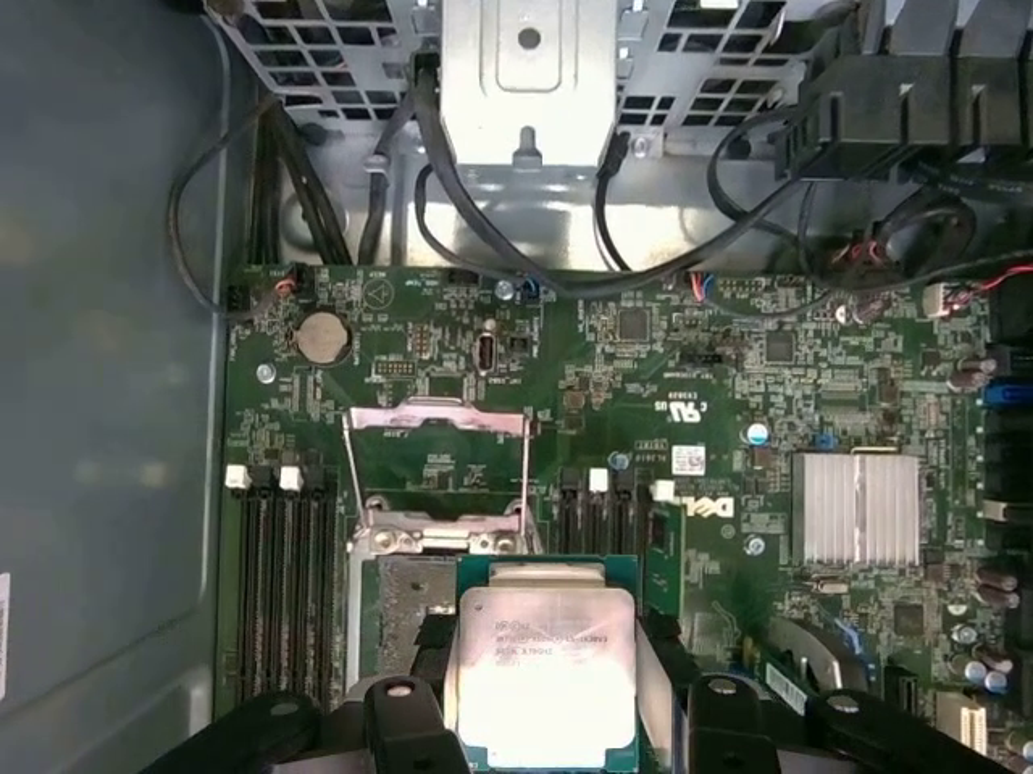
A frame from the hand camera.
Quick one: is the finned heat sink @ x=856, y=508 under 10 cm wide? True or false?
true
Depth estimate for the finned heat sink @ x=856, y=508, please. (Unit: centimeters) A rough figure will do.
24
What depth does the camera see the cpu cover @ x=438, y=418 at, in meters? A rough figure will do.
0.25
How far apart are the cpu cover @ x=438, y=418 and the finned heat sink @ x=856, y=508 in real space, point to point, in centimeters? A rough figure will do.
16
